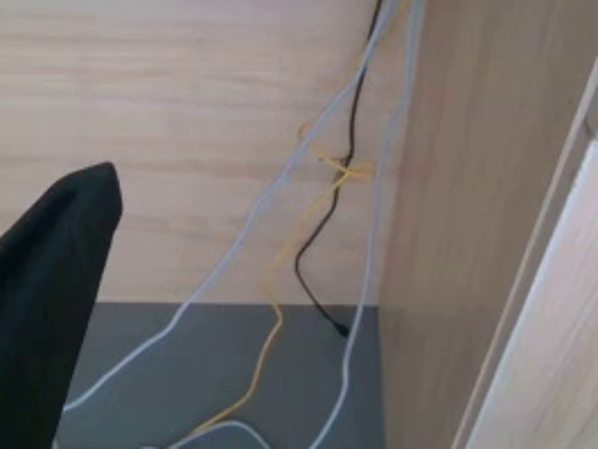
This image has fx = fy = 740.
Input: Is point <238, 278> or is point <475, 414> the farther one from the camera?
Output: point <238, 278>
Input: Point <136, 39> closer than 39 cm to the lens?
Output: no
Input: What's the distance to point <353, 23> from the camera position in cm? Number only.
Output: 90.5
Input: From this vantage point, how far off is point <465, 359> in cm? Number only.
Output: 60.2
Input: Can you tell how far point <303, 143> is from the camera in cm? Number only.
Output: 104.1
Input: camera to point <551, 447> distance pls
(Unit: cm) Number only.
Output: 61.5
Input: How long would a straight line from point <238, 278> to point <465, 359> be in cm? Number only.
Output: 69.3
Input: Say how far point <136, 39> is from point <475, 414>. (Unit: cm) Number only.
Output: 60.5
